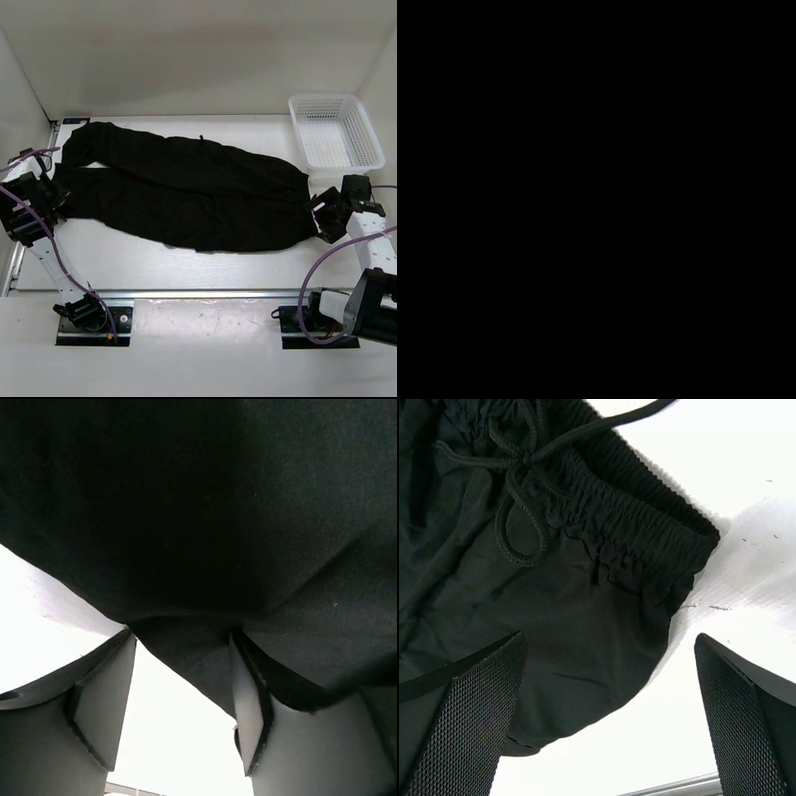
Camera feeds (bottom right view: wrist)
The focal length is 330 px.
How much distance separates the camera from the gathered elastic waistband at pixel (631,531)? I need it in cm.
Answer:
~16.6 cm
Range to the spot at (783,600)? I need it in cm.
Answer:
~17.3 cm
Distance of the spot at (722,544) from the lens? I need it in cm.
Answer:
~17.3 cm
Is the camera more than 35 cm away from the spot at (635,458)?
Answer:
no
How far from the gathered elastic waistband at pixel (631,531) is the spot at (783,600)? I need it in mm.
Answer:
~94 mm
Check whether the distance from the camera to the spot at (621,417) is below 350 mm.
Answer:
yes
